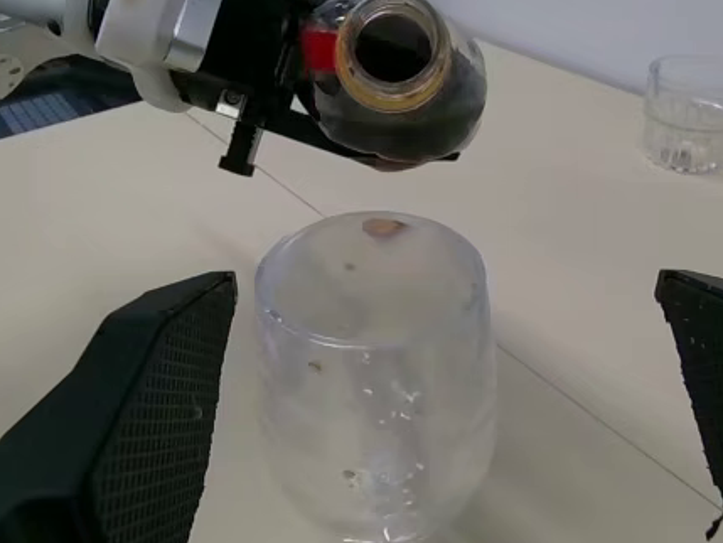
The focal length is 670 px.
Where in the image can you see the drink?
(407, 102)

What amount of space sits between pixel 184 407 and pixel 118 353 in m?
0.01

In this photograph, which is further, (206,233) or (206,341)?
(206,233)

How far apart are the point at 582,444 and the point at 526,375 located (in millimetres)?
53

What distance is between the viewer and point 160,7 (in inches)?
7.85

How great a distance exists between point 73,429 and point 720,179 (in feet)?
2.01

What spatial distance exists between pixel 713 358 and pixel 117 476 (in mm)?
74

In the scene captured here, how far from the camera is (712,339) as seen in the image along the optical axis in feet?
0.29

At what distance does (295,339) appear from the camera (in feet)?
0.54

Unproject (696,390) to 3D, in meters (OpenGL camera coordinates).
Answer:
(0.047, -0.017, -0.093)

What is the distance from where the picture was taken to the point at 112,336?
0.250ft

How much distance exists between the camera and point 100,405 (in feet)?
0.21

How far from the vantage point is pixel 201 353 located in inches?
3.50

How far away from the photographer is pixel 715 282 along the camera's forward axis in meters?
0.10

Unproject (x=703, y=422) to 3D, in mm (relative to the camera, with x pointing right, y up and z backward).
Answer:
(47, -21, -91)

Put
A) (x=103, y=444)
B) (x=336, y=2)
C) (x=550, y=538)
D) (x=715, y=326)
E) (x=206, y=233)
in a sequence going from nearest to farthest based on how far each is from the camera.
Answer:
1. (x=103, y=444)
2. (x=715, y=326)
3. (x=336, y=2)
4. (x=550, y=538)
5. (x=206, y=233)

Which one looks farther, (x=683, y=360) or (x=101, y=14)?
(x=101, y=14)

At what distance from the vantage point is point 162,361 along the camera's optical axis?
75 millimetres
